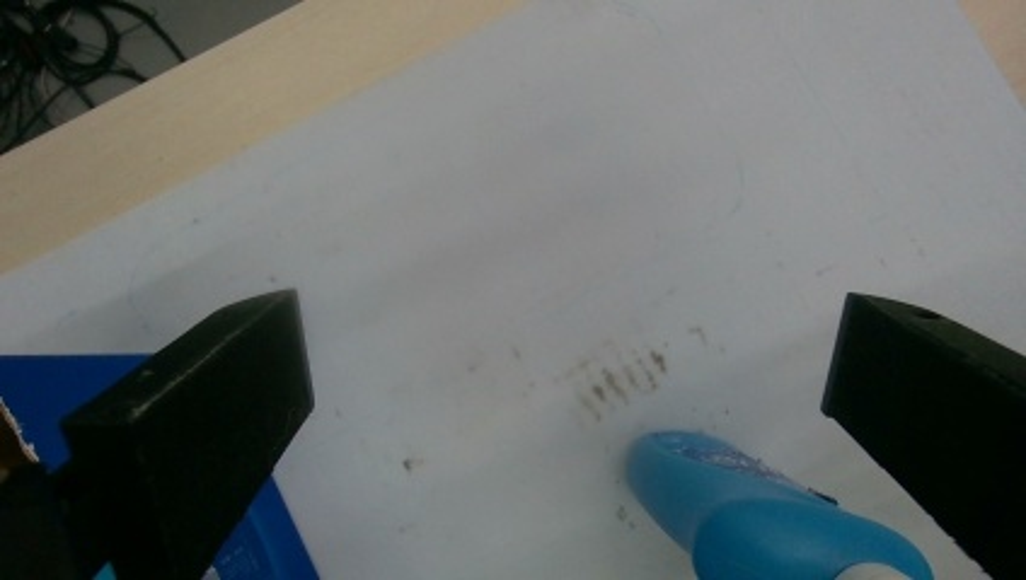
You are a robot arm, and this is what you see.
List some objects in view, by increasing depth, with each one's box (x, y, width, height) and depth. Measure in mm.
- blue plastic bottle: [627, 433, 305, 147]; 194 mm
- blue plastic box: [0, 355, 317, 225]; 214 mm
- white paper sheet: [0, 0, 1026, 580]; 360 mm

